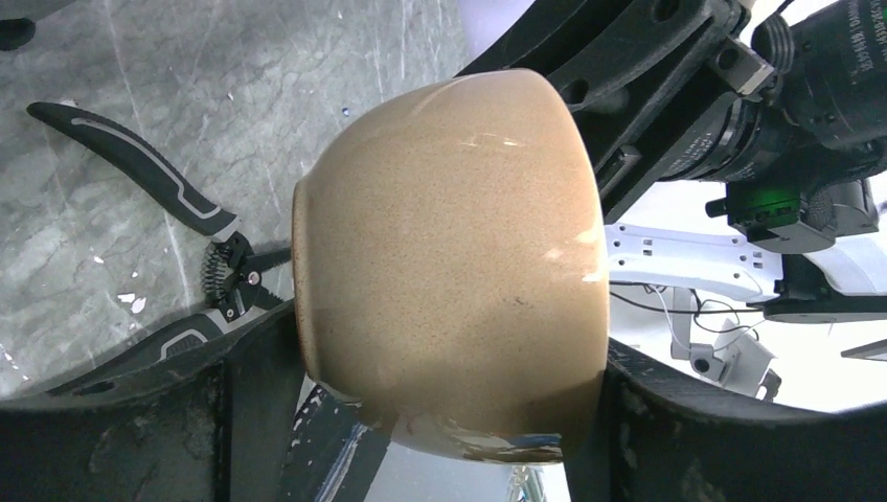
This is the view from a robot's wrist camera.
The span of the tan bowl near <451, 260> from edge to edge is 6.4 cm.
